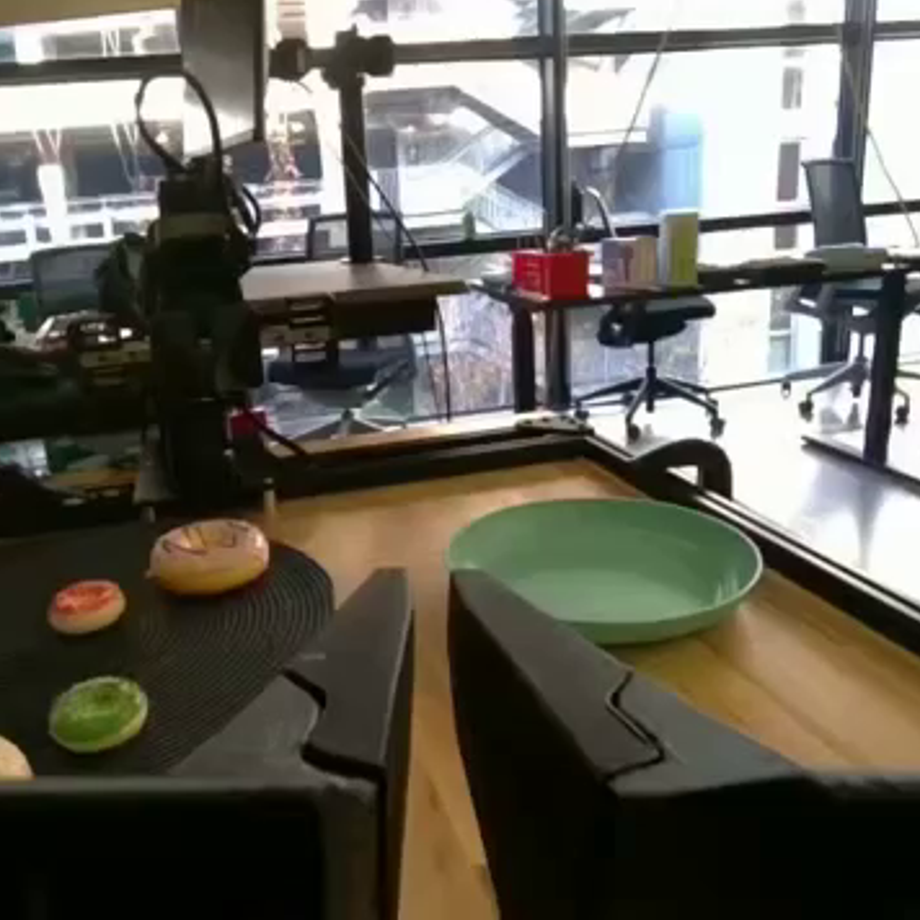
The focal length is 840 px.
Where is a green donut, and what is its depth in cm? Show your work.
Location: (96, 717)
Edge pixels: (49, 731), (145, 699)
Apparent span = sqrt((145 - 49)^2 + (731 - 699)^2) = 101 px
Physical span: about 4.8 cm
Distance from the camera = focal length * physical span / apparent span = 840 * 4.8 / 101 = 39.9 cm
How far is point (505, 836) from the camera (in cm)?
8.2
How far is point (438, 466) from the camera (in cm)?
80.3
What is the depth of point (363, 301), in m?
1.081
